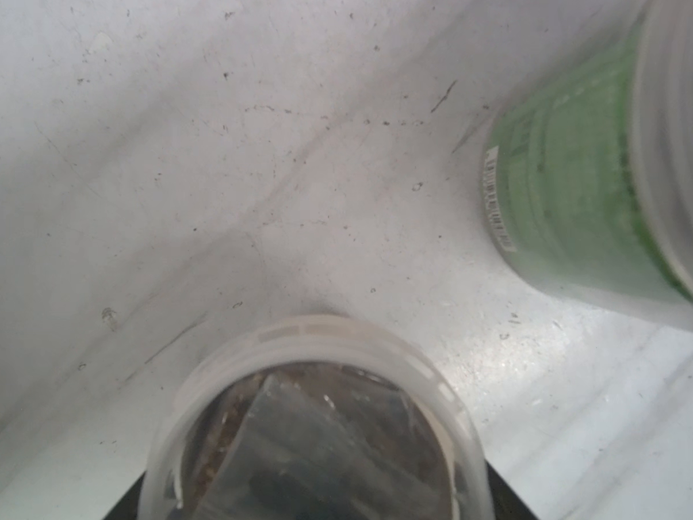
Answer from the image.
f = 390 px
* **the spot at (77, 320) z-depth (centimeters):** 13.0
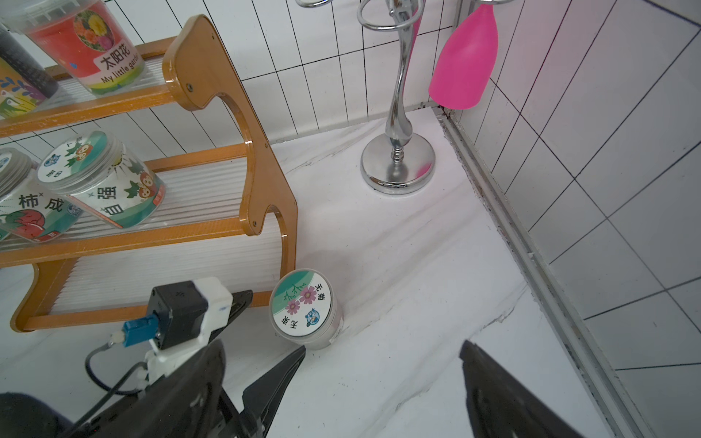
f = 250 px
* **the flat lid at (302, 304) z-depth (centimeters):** 30.3
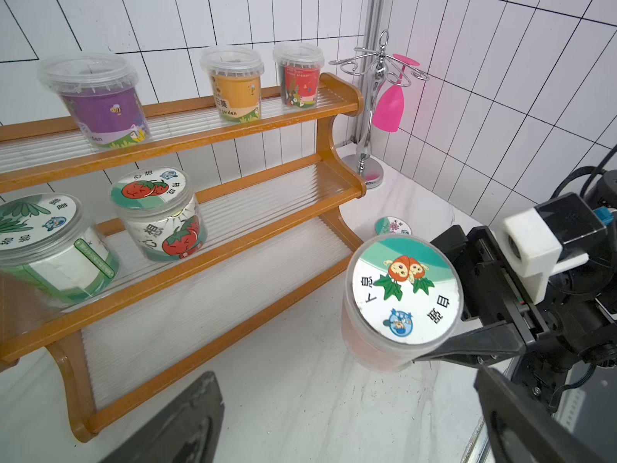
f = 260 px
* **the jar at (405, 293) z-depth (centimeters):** 16.6
